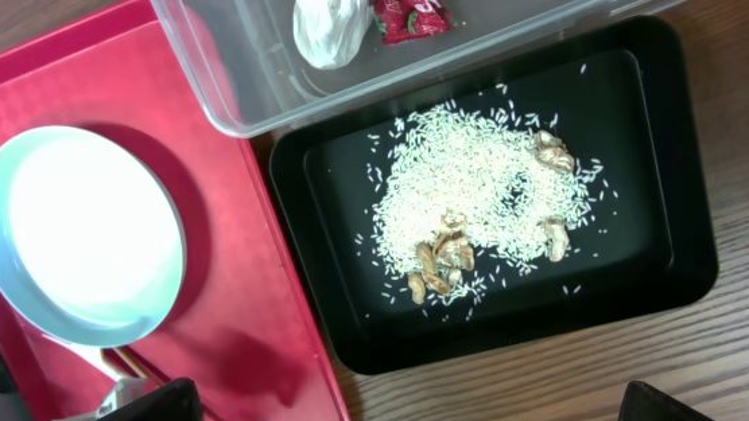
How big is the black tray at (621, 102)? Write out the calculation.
Actual size ≈ 27.8 cm
Opposite edges: (294, 252), (697, 151)
Size in pixels = sqrt((697 - 294)^2 + (252 - 151)^2) = 415 px
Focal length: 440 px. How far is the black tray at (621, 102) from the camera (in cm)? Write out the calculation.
Depth = focal length * actual size / size in pixels = 440 * 27.8 / 415 = 29.5 cm
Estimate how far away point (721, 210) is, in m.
0.308
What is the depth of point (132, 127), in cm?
34.5
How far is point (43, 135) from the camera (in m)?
0.352
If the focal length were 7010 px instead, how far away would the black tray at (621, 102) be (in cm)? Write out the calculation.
Depth = focal length * actual size / size in pixels = 7010 * 27.8 / 415 = 469.6 cm
